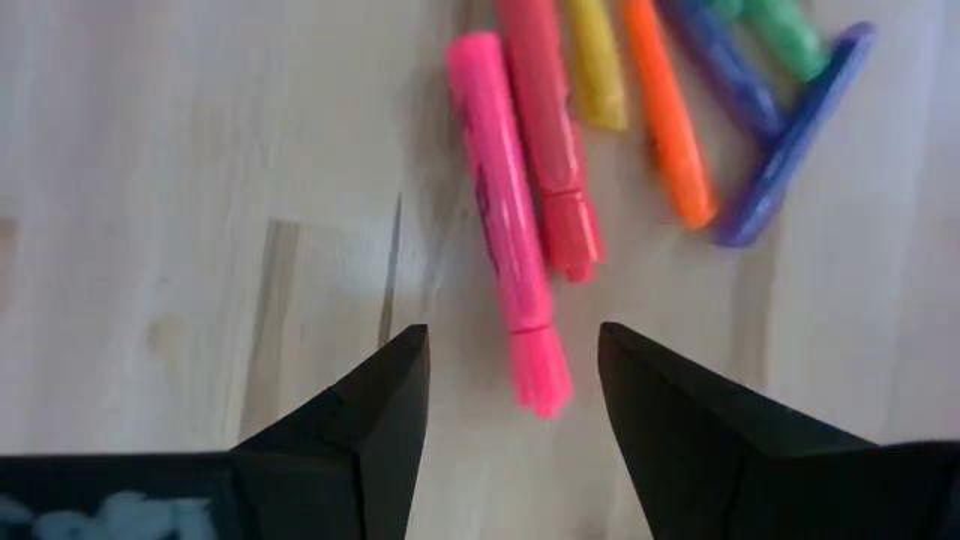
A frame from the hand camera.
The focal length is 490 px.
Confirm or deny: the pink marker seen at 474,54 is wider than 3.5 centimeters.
nope
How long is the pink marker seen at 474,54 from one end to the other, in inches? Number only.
4.8
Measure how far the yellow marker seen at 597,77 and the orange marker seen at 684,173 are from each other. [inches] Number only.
1.7
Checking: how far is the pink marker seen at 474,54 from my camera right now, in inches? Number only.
6.0
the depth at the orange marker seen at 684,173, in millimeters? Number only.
159
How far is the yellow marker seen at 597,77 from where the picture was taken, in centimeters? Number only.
16.1
